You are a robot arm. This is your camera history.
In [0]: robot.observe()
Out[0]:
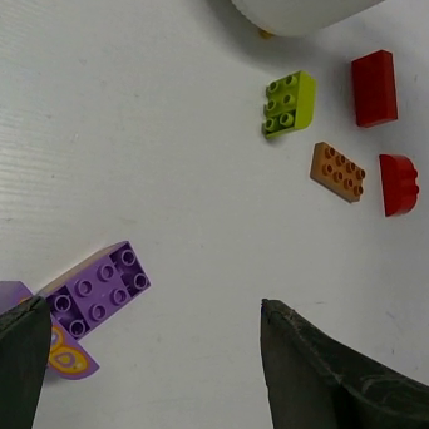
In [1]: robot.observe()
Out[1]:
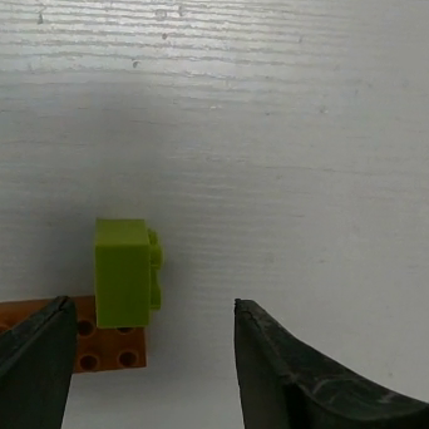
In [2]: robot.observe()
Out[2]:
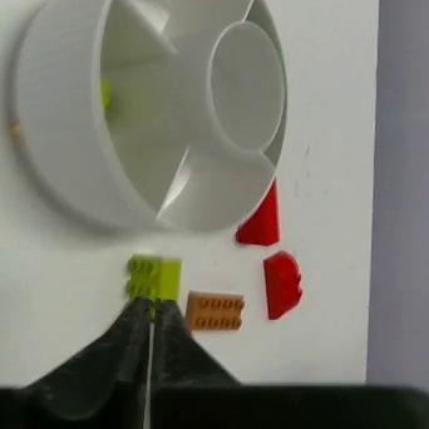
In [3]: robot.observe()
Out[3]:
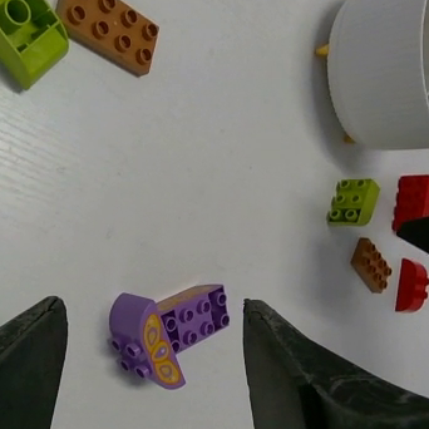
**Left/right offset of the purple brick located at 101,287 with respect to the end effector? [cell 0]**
Measured left/right from the fingertips, the purple brick located at 101,287 sits 1.4 inches to the left.

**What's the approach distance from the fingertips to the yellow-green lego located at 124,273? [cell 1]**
For the fingertips to be even with the yellow-green lego located at 124,273, the arm must advance 0.8 inches.

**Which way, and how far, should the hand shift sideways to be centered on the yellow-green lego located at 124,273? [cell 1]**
The side offset from the fingertips to the yellow-green lego located at 124,273 works out to 0.4 inches to the left.

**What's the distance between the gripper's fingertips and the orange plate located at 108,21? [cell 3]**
The Euclidean distance from the gripper fingertips to the orange plate located at 108,21 is 7.9 inches.

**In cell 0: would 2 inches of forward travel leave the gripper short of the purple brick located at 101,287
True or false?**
True.

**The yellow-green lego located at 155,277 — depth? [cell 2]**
The yellow-green lego located at 155,277 has a depth from the camera of 13.3 inches.

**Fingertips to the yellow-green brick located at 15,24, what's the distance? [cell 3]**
Straight-line range from the fingertips to the yellow-green brick located at 15,24: 6.6 inches.

